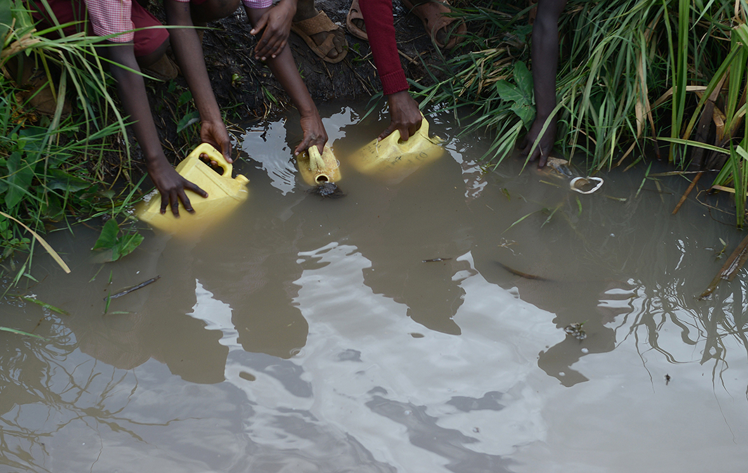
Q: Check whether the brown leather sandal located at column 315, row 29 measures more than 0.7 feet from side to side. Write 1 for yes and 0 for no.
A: 0
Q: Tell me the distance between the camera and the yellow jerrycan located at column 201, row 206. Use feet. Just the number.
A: 4.9
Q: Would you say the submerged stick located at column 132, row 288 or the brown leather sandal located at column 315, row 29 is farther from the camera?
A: brown leather sandal
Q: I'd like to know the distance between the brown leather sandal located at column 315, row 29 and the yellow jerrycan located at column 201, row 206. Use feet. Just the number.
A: 2.4
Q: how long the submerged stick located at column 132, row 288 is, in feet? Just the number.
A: 0.4
